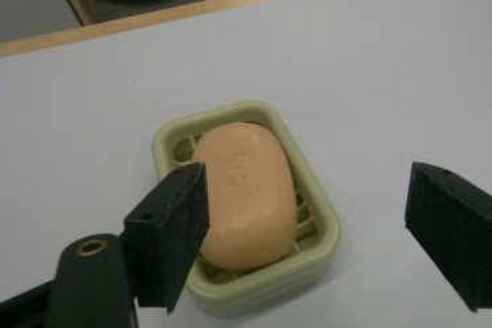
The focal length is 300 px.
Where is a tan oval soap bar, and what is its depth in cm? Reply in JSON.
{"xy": [249, 241], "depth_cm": 14.2}
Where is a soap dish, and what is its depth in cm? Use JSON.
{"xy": [226, 291], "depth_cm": 13.4}
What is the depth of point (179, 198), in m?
0.077
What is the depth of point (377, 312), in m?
0.158
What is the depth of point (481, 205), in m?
0.072
